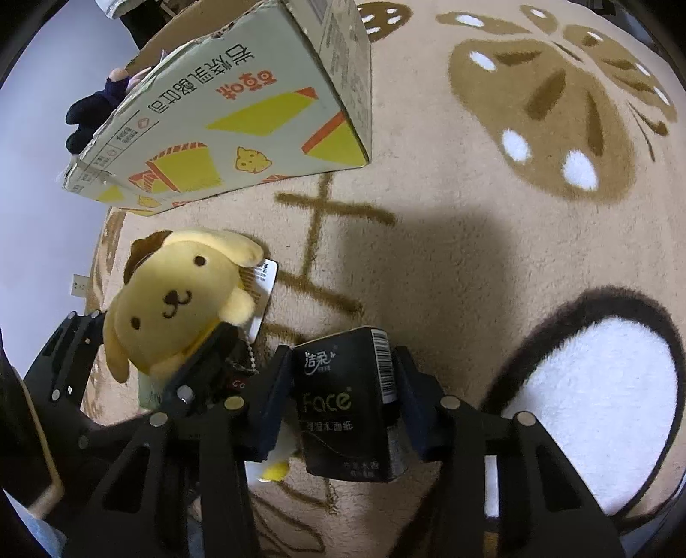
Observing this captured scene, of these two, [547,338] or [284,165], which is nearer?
[547,338]

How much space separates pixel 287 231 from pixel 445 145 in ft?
0.34

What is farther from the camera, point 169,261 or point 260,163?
point 260,163

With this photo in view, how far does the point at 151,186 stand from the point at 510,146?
0.798ft

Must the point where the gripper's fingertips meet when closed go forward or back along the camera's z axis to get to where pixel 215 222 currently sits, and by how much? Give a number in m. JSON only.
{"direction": "forward", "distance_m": 0.048}

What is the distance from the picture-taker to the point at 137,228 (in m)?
0.22

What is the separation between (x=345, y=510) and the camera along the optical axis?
11.0cm

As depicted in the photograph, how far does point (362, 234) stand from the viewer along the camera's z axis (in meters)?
0.14

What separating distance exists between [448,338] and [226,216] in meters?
0.16

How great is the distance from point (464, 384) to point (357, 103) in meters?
0.15

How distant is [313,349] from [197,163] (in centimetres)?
12.8

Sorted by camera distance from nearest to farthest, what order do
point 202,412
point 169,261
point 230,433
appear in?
point 230,433
point 202,412
point 169,261

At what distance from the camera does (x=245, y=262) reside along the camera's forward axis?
0.451 feet

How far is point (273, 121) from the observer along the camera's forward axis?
0.10 meters

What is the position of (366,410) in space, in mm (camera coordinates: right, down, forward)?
(9, 47, 91)

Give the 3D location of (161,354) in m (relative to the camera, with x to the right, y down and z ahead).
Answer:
(-0.087, 0.034, 0.103)

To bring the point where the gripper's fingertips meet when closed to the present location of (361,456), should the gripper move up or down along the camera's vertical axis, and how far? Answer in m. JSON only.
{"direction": "down", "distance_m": 0.030}

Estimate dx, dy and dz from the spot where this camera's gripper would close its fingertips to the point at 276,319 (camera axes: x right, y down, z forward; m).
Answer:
(-0.038, -0.017, 0.016)

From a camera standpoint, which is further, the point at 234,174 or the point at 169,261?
the point at 234,174

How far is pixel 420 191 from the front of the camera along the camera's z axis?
12.8 cm

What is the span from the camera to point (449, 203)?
0.400ft

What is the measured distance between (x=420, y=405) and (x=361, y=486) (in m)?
0.08

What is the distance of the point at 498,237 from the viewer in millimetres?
111

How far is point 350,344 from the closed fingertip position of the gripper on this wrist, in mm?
29

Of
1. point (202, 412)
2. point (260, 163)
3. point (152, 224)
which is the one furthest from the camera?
point (152, 224)

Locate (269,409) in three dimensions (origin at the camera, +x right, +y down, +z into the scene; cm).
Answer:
(-2.4, 4.1, 7.8)

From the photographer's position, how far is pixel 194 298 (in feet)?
0.38
